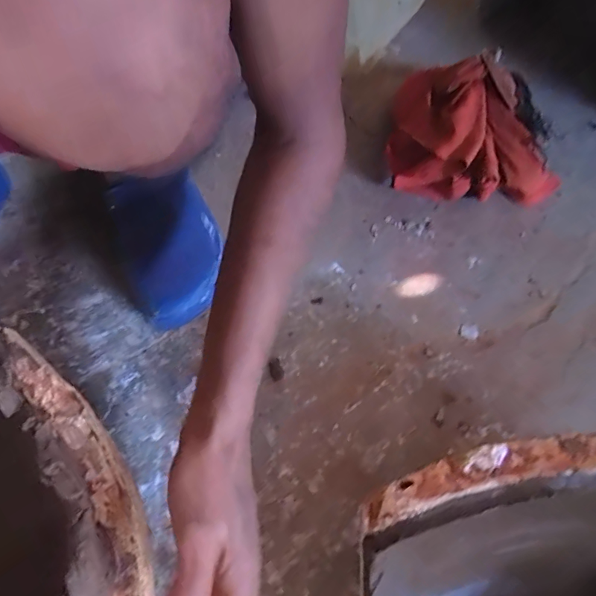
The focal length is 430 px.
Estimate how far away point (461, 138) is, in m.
0.469
